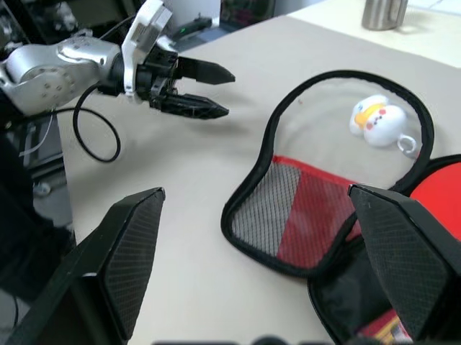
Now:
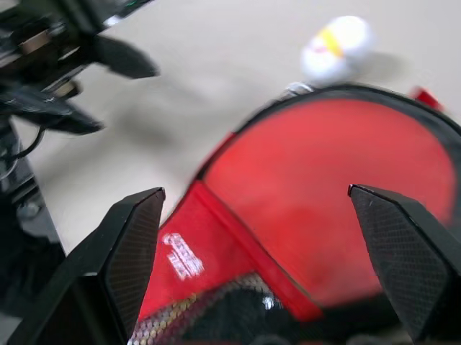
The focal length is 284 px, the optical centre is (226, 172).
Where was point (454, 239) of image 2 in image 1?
on the gripper
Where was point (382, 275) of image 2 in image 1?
on the gripper
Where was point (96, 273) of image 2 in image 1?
on the gripper
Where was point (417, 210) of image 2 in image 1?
on the gripper
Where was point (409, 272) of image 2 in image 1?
on the gripper
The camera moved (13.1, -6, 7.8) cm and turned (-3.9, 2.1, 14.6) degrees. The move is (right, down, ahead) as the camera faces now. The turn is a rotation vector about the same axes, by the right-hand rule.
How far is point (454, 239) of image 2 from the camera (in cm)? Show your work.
Match in image 1: it moves with the camera, so can't triangulate
Depth ≈ 6.4 cm
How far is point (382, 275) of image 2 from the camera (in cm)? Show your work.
Match in image 1: it moves with the camera, so can't triangulate
Depth ≈ 8.0 cm
